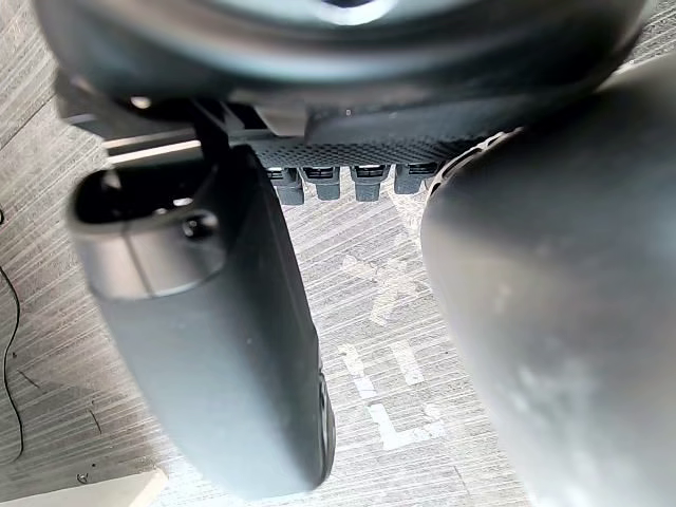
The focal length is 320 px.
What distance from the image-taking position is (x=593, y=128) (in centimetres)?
8.0

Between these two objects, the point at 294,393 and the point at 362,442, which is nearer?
the point at 294,393

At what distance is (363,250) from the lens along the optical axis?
0.68 metres

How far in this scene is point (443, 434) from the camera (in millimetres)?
772

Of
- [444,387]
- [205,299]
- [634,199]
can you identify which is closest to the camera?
[205,299]

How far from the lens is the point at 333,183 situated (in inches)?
4.99

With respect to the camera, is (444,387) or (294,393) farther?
(444,387)

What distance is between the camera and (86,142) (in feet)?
2.55

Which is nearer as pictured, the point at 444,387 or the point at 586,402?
the point at 586,402

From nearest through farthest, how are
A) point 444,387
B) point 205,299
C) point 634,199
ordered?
point 205,299
point 634,199
point 444,387

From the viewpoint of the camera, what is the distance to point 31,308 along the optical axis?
3.208ft

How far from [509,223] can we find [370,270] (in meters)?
0.60

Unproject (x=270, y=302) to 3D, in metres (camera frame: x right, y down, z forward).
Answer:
(-0.014, 0.009, 0.062)

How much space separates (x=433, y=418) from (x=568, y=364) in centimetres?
78.7

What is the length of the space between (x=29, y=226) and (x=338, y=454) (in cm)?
108.1

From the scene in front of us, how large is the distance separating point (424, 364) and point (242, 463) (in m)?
0.72

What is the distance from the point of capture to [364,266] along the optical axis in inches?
27.24

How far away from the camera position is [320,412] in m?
0.08

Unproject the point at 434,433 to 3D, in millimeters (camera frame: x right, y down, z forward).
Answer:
(220, 429, 776)

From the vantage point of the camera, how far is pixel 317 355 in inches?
3.36

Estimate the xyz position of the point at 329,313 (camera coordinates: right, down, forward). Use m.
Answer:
(-0.036, 0.130, 0.746)

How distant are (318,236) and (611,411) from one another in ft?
2.09

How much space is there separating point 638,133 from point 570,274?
36 millimetres
